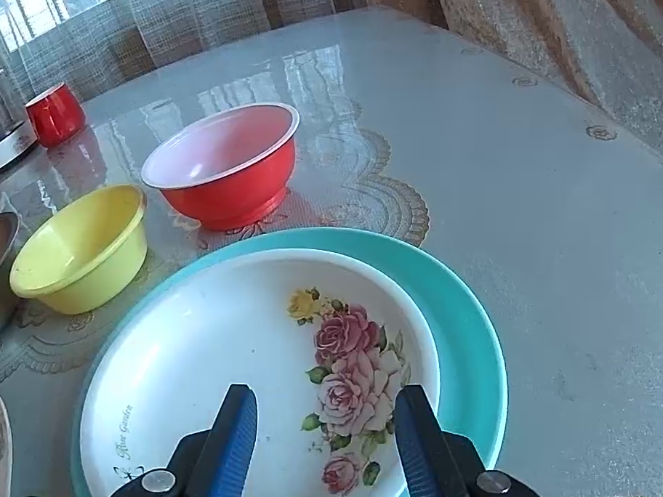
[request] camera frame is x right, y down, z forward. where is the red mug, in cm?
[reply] (-42.9, -26.0, 57.5)
